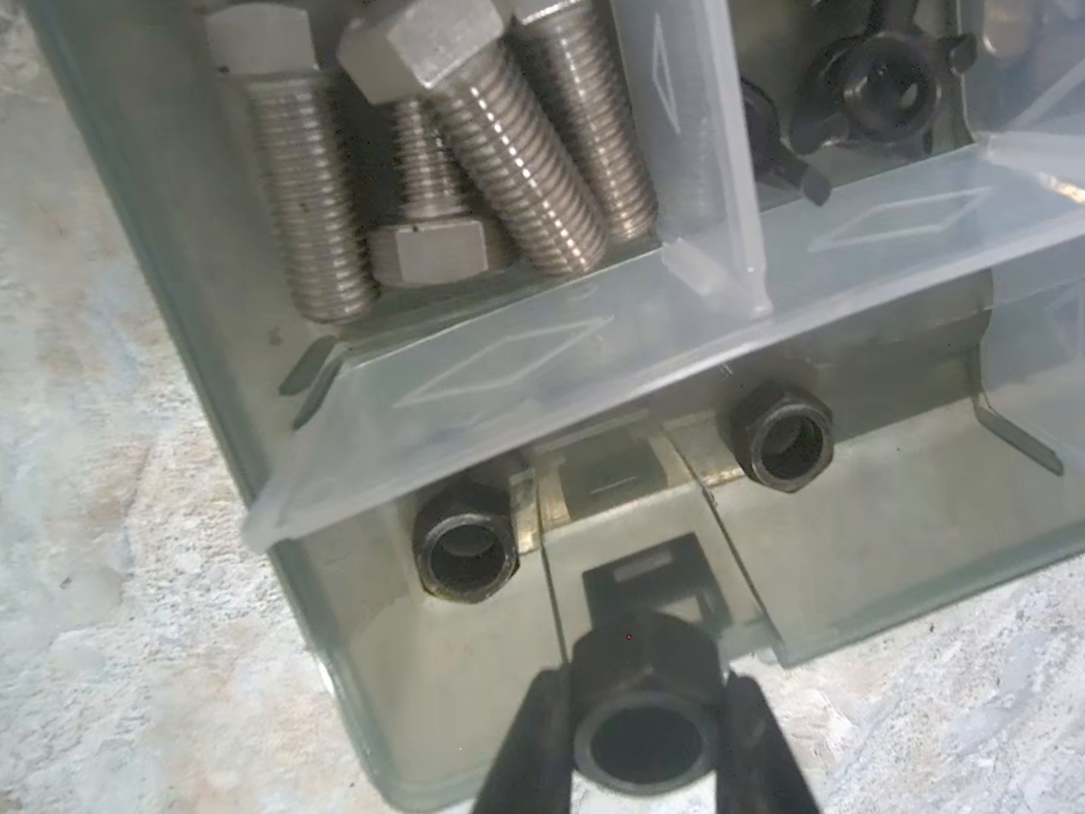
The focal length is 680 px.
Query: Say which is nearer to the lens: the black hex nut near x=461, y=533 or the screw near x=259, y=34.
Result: Between the screw near x=259, y=34 and the black hex nut near x=461, y=533, the nearer to the camera turns out to be the screw.
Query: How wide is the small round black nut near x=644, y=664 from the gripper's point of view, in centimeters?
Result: The breadth of the small round black nut near x=644, y=664 is about 1.9 centimeters.
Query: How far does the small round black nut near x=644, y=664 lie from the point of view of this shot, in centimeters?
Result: From where the picture was taken, the small round black nut near x=644, y=664 is about 8.8 centimeters away.
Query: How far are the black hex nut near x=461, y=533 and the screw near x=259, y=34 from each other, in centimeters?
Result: The black hex nut near x=461, y=533 and the screw near x=259, y=34 sit about 9.5 centimeters from each other.
